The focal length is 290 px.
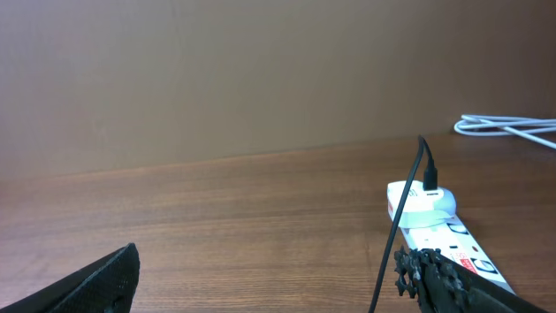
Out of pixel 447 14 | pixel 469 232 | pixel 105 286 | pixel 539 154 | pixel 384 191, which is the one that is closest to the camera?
pixel 105 286

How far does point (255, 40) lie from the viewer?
0.552 meters

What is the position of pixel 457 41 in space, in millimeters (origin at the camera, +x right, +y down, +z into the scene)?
(335, -216, 531)

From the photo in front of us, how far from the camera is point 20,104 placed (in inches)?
25.33

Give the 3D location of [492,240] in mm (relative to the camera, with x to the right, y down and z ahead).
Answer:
(245, 95, 325)

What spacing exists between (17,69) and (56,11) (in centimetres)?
16.8

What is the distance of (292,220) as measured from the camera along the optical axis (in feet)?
1.350

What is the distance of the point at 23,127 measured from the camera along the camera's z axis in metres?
0.667

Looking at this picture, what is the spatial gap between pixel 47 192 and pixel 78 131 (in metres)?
0.149

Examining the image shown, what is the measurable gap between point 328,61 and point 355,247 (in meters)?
0.365

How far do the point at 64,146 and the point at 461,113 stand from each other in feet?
2.935

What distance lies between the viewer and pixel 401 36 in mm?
535

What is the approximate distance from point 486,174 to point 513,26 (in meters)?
0.290

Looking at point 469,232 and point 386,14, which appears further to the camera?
point 386,14

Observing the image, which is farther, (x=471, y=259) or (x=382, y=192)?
(x=382, y=192)

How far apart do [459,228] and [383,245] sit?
0.084 metres

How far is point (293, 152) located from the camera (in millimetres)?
623

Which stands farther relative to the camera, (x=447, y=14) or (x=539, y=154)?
(x=447, y=14)

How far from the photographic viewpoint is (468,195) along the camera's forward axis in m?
0.404

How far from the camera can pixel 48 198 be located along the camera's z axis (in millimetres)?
600

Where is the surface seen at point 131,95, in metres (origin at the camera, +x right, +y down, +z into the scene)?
(-0.316, -0.132, 0.614)

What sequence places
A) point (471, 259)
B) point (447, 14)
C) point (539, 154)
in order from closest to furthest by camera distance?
point (471, 259)
point (539, 154)
point (447, 14)

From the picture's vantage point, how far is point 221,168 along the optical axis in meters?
0.607
